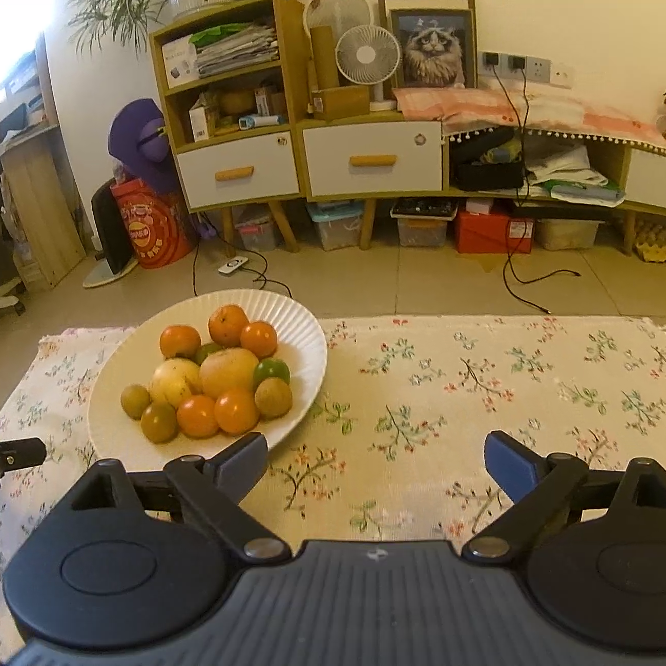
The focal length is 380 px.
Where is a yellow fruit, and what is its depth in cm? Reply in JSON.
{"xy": [272, 398], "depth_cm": 24.4}
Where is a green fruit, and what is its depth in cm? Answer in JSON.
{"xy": [269, 368], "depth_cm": 26.9}
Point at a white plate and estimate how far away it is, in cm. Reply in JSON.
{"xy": [116, 435], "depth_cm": 24.0}
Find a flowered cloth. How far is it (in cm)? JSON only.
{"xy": [383, 459], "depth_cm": 25.2}
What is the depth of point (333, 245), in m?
1.148
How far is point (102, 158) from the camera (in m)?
1.151
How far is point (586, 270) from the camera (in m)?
0.995
